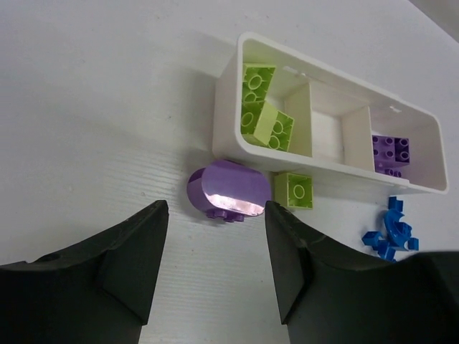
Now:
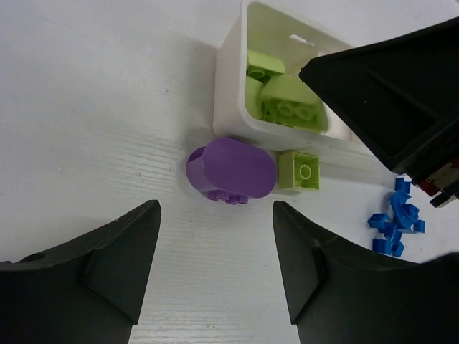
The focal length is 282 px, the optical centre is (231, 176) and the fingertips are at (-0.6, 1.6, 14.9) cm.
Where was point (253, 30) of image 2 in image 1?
[248, 62]
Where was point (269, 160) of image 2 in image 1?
[263, 180]
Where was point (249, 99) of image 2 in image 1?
[245, 125]
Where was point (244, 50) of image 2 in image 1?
[239, 80]
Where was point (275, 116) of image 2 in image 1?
[268, 141]
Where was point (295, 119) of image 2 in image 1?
[288, 143]
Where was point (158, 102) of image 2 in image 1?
[161, 126]
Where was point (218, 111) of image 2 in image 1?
[217, 135]
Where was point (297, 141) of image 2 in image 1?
[291, 163]
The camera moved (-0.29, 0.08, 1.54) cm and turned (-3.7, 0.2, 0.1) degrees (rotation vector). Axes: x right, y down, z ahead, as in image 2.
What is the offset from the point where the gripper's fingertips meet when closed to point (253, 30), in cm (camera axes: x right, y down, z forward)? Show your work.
Match in image 1: (248, 62)
Lens distortion: small, but the shift is too small to rely on once the turn is undone
Depth ≈ 21.5 cm
Right of the camera = (x - centre x) × depth / focal length = (253 - 231) × 21.5 / 282 = 1.7 cm
Down from the camera = (y - centre y) × depth / focal length = (30 - 176) × 21.5 / 282 = -11.1 cm
Offset = (right, down, depth) - fingertips = (1.7, -11.1, 21.5) - (-0.6, 1.6, 14.9) = (2.3, -12.7, 6.6) cm
Between the fingers? no
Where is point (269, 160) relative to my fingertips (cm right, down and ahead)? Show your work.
Match in image 1: (263, 180)
Lens distortion: small
With the camera's turn undone = (263, 180) rotated by (3.7, -0.2, -0.1) degrees = (262, 162)
Shift in x = 262 - 269 = -7 px, too small to triangulate
Depth ≈ 21.3 cm
Right of the camera = (x - centre x) × depth / focal length = (269 - 231) × 21.3 / 282 = 2.9 cm
Down from the camera = (y - centre y) × depth / focal length = (160 - 176) × 21.3 / 282 = -1.2 cm
Offset = (right, down, depth) - fingertips = (2.9, -1.2, 21.3) - (-0.6, 1.6, 14.9) = (3.5, -2.8, 6.4) cm
Between the fingers? no
